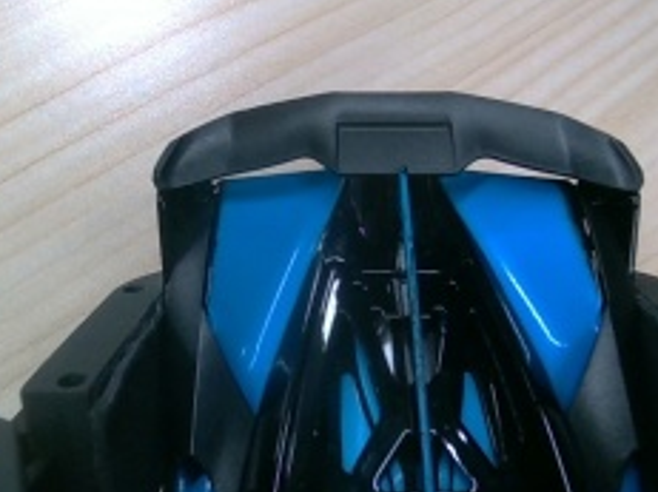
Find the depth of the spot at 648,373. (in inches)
It's 3.0 in away.
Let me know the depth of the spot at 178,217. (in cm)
8.1 cm from the camera.
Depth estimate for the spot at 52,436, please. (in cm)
It's 6.2 cm away.
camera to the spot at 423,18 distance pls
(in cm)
Roughly 15.2 cm from the viewpoint.
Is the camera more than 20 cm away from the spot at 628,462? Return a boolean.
False
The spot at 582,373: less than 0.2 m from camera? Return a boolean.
True
